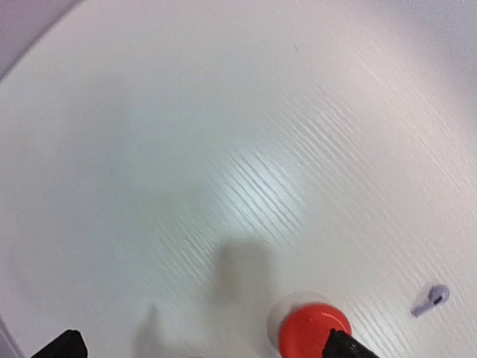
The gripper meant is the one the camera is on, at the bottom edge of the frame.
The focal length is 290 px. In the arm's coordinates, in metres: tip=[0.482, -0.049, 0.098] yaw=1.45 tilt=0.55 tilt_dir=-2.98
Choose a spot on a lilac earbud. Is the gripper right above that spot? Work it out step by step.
Lilac earbud: at (439, 294)
Going straight down, the gripper lands at: (227, 293)
Offset right in the picture ≈ 0.162 m
Offset up in the picture ≈ -0.010 m
Picture right, in the arm's axes = (cos(yaw), sin(yaw)) = (cos(1.45), sin(1.45)) = (0.121, 0.993)
Picture up, in the arm's axes = (-sin(yaw), cos(yaw)) = (-0.993, 0.121)
Move = offset right · picture right + offset up · picture up = 0.162 · (0.121, 0.993) + (-0.010) · (-0.993, 0.121) = (0.030, 0.160) m
New position = tip + move = (0.482, -0.049) + (0.030, 0.160) = (0.512, 0.111) m
Length of the move = √(0.030² + 0.160²) = 0.163 m
Lined up (within 0.02 m)? 0.163 ≥ 0.02, so no
